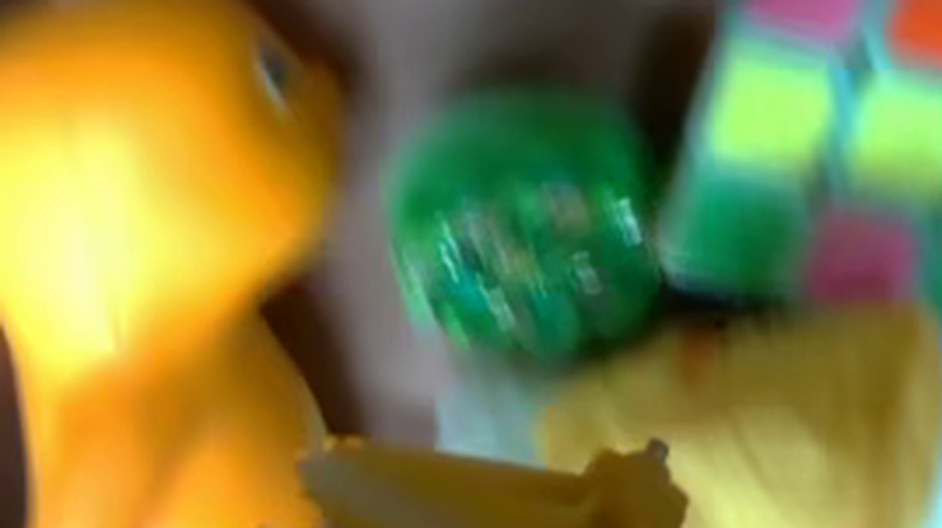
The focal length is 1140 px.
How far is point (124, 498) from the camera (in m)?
0.190
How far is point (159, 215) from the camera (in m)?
0.183
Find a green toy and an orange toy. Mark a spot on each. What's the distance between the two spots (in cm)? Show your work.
Green toy: pixel (527, 176), depth ≈ 18.9 cm
Orange toy: pixel (127, 117), depth ≈ 17.8 cm
Offset across the image ≈ 6.4 cm
Depth offset = 18.9 − 17.8 = 1.1 cm
Straight-line distance = √(offset across the image² + depth offset²) = √(6.4² + 1.1²) = 6.5 cm
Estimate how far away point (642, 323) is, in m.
0.198
